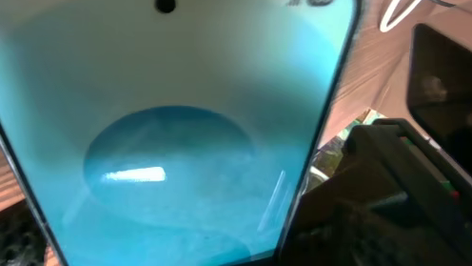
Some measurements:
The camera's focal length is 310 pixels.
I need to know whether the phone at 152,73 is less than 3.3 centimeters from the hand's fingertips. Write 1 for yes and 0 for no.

0

